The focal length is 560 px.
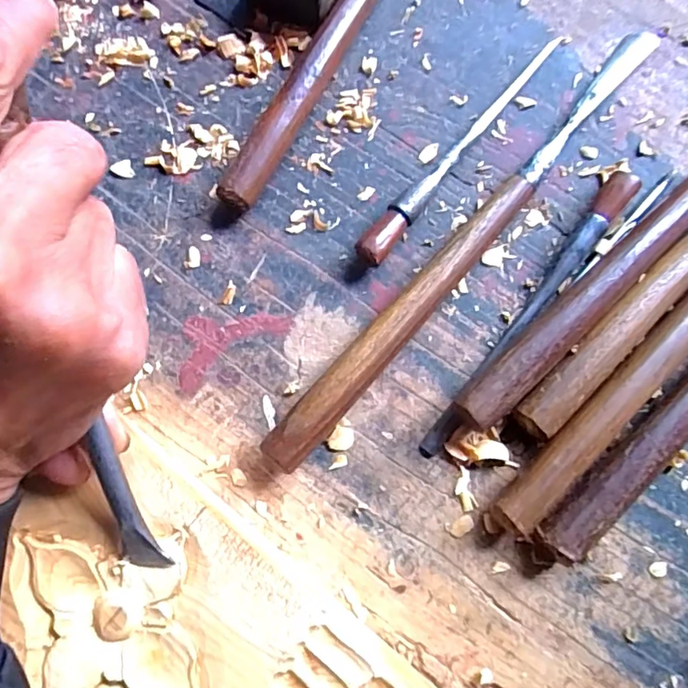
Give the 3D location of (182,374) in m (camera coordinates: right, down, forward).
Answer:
(-0.070, 0.013, 0.243)

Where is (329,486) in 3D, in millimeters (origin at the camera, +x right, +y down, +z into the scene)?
(-6, 60, 233)

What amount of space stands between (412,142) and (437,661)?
0.742ft

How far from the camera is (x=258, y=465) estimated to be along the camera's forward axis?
235 mm

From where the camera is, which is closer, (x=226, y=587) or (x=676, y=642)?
(x=226, y=587)

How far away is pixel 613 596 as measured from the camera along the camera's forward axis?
22.4cm

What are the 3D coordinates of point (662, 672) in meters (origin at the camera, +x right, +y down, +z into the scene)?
(0.125, 0.129, 0.219)

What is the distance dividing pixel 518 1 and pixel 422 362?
0.19 metres

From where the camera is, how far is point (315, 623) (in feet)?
0.65

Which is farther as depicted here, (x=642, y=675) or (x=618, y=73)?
(x=618, y=73)

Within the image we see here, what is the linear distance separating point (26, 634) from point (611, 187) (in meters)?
0.29

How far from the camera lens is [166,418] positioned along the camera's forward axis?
9.43 inches

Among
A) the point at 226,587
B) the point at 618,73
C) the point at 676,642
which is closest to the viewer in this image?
the point at 226,587

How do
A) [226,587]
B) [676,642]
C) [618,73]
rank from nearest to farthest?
[226,587], [676,642], [618,73]

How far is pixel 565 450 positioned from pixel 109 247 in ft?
0.60

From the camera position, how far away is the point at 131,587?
0.20m

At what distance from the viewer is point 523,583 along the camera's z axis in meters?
0.23

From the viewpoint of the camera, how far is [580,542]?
0.696ft

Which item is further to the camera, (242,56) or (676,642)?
(242,56)

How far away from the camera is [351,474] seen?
0.23 m

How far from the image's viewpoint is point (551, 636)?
0.727 feet

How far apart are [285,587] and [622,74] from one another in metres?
0.28

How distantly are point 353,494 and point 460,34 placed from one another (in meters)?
0.23
